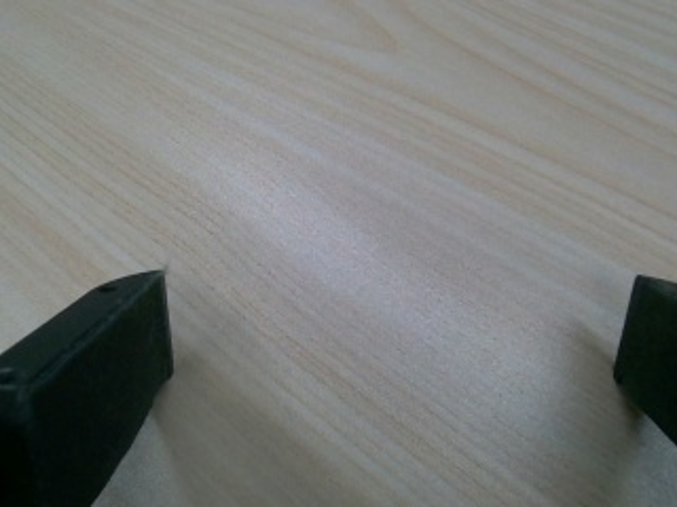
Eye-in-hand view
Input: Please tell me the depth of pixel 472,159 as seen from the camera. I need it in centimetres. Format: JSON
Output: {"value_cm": 12.2}
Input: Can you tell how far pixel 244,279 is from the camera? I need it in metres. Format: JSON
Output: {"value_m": 0.107}
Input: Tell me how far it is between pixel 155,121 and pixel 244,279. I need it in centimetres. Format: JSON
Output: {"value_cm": 5.7}
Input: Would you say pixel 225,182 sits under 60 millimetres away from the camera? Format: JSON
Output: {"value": false}
